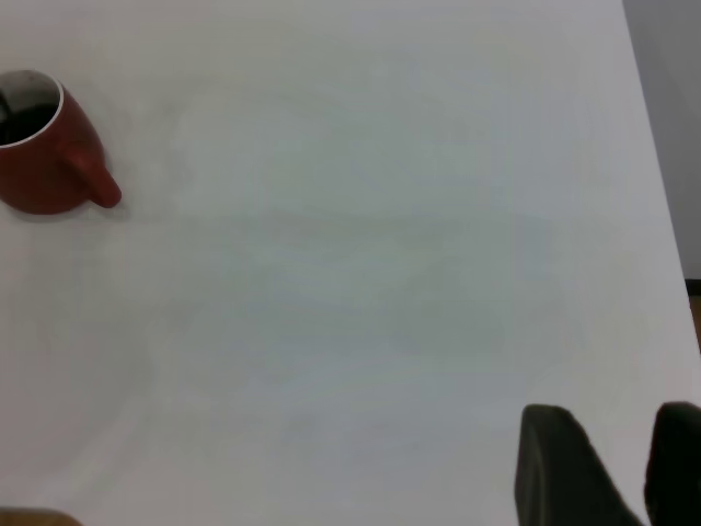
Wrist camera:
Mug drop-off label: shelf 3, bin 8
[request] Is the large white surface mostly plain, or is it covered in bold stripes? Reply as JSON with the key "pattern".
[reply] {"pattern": "plain"}
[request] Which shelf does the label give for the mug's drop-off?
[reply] The label gives shelf 3.
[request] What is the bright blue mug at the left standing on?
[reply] The mug is red; it's on a whitish surface.
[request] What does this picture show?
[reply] A red mug sits near the edge of the view on a mostly empty whitish surface, with two dark gripper fingers reaching in from the bottom right.
[request] Give the 3D distance separating the red cup @ (44, 164) and point (516, 305). Report lengths in centimeters. Just the number.
[reply] 38.0
[request] The red cup @ (44, 164) vs point (50, 71), which is nearer the lens?
[reply] red cup @ (44, 164)
